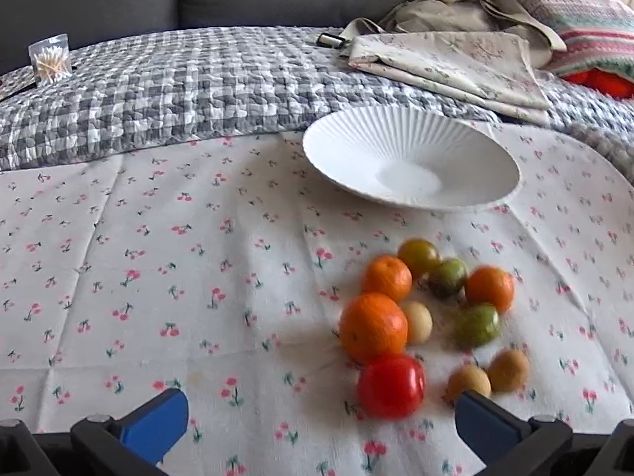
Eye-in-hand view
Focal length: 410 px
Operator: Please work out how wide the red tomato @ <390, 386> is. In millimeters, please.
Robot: Close to 38 millimeters.
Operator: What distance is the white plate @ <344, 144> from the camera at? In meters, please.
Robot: Around 0.411 meters.
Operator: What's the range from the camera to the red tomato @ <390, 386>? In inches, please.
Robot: Its depth is about 8.5 inches.
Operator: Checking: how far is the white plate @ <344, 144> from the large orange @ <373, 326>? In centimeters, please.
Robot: Straight line: 24.8 centimeters.
